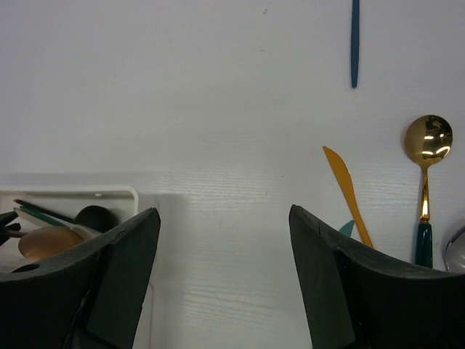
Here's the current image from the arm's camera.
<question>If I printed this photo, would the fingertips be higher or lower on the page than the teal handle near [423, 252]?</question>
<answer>Higher</answer>
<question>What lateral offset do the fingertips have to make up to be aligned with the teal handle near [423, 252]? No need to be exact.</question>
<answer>179 millimetres right</answer>
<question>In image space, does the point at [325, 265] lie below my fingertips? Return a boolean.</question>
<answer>True</answer>
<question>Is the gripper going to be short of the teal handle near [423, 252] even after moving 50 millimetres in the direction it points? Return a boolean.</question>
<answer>False</answer>
